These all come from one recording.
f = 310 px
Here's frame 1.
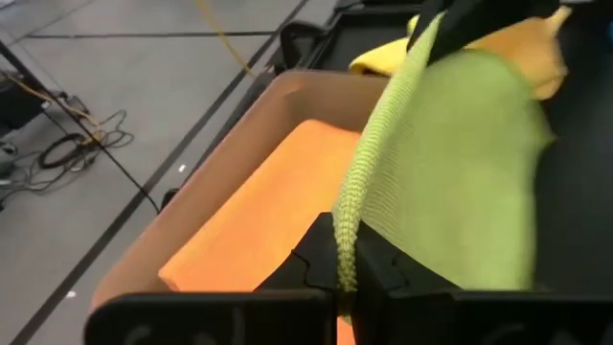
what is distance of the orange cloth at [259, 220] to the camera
about 24.1 centimetres

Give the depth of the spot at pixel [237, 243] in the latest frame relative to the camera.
about 22.9 centimetres

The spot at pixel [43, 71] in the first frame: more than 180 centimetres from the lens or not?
yep

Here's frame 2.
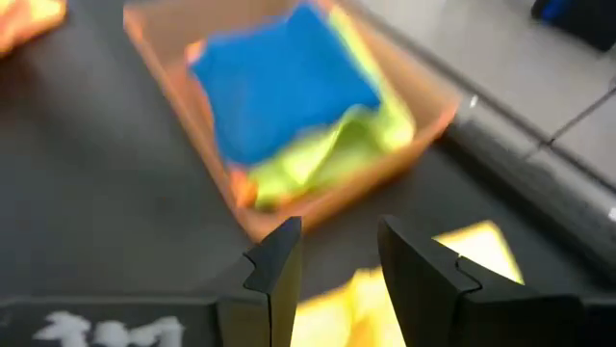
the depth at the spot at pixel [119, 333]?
about 3.6 centimetres

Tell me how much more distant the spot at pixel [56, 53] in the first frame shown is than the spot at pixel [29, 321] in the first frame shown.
about 167.5 centimetres

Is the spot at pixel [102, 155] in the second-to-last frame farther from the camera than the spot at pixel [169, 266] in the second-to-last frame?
yep

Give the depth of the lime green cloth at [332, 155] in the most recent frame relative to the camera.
about 24.4 centimetres

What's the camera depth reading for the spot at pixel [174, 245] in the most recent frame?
about 24.2 centimetres

